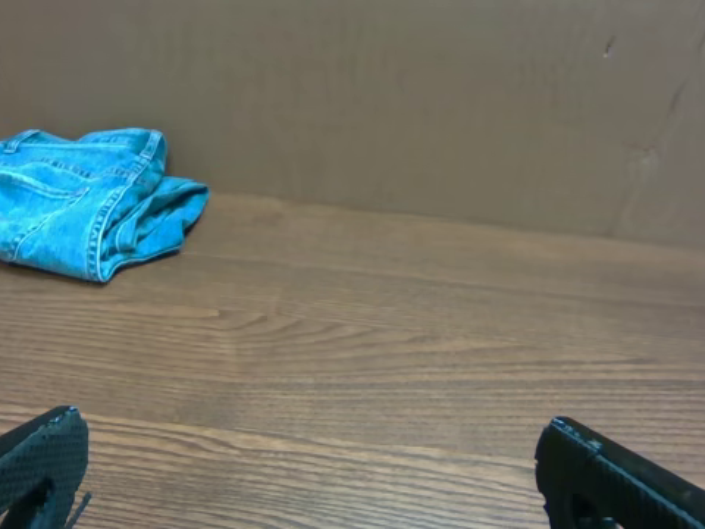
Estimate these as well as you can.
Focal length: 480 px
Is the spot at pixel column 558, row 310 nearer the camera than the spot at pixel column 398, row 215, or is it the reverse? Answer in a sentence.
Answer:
Comparing the spot at pixel column 558, row 310 and the spot at pixel column 398, row 215, the smaller distance from the camera belongs to the spot at pixel column 558, row 310.
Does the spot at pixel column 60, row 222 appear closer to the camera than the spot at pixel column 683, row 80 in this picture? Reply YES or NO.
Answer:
YES
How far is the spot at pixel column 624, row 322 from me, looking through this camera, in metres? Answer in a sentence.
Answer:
From where the picture was taken, the spot at pixel column 624, row 322 is about 0.472 metres away.
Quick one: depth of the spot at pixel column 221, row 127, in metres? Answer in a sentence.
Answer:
The depth of the spot at pixel column 221, row 127 is 0.562 metres.
